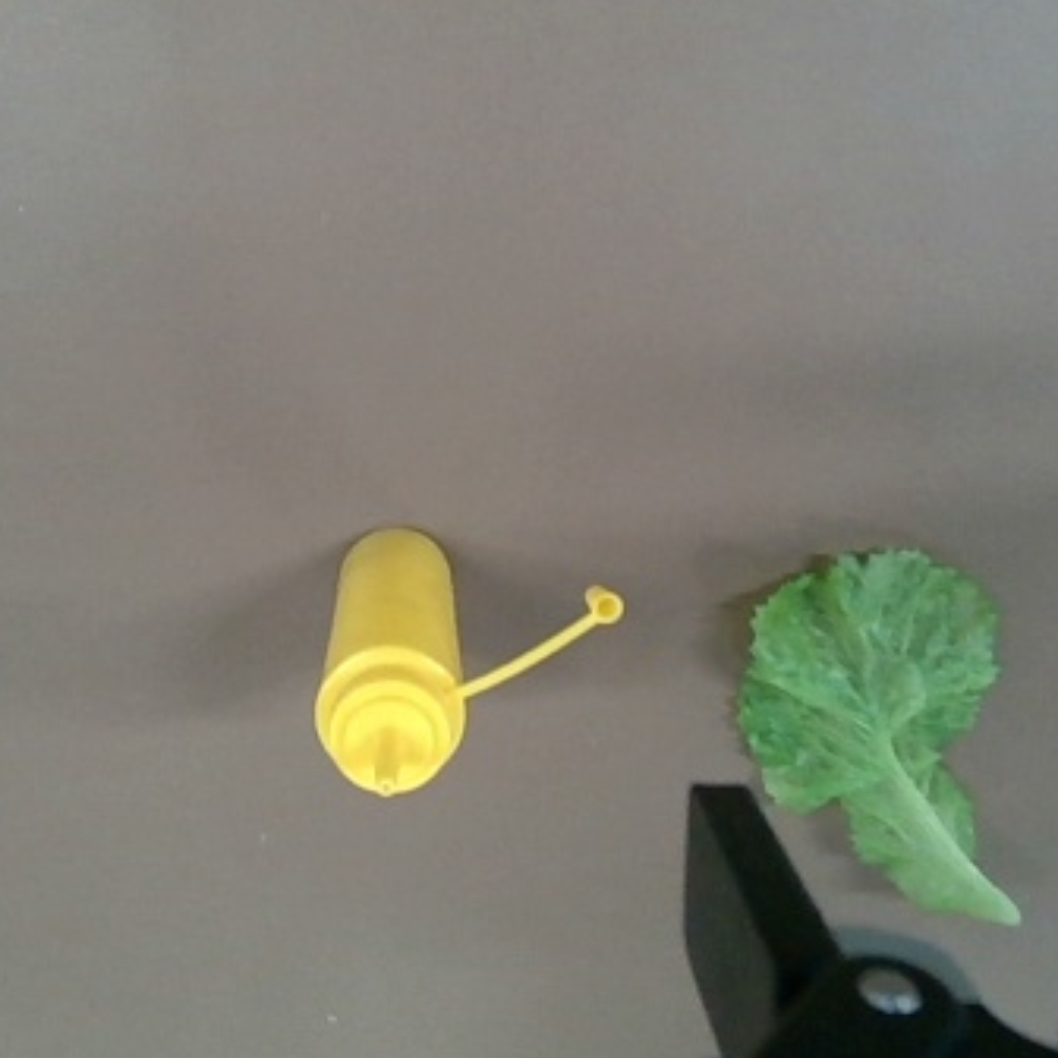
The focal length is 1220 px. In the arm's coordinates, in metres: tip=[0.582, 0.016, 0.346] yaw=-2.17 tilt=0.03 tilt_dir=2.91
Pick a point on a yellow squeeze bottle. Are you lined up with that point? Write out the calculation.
Yellow squeeze bottle: pixel (385, 659)
Where the gripper would land: (378, 395)
Error right in the picture ≈ 0.003 m
Error up in the picture ≈ -0.063 m
Picture right, in the arm's axes = (cos(yaw), sin(yaw)) = (cos(-2.17), sin(-2.17)) = (-0.564, -0.826)
Picture up, in the arm's axes = (-sin(yaw), cos(yaw)) = (0.826, -0.564)
Move = error right · picture right + error up · picture up = 0.003 · (-0.564, -0.826) + (-0.063) · (0.826, -0.564) = (-0.054, 0.033) m
Goal = tip + move = (0.582, 0.016) + (-0.054, 0.033) = (0.528, 0.049) m
Length of the move = √((-0.054)² + 0.033²) = 0.063 m
Lined up (within 0.02 m)? 0.063 ≥ 0.02, so no
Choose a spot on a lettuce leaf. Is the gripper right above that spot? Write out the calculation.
Lettuce leaf: pixel (873, 713)
Where the gripper would land: (378, 395)
Error right in the picture ≈ 0.206 m
Error up in the picture ≈ -0.137 m
Picture right, in the arm's axes = (cos(yaw), sin(yaw)) = (cos(-2.17), sin(-2.17)) = (-0.564, -0.826)
Picture up, in the arm's axes = (-sin(yaw), cos(yaw)) = (0.826, -0.564)
Move = error right · picture right + error up · picture up = 0.206 · (-0.564, -0.826) + (-0.137) · (0.826, -0.564) = (-0.229, -0.093) m
Goal = tip + move = (0.582, 0.016) + (-0.229, -0.093) = (0.353, -0.077) m
Length of the move = √((-0.229)² + (-0.093)²) = 0.247 m
Lined up (within 0.02 m)? 0.247 ≥ 0.02, so no
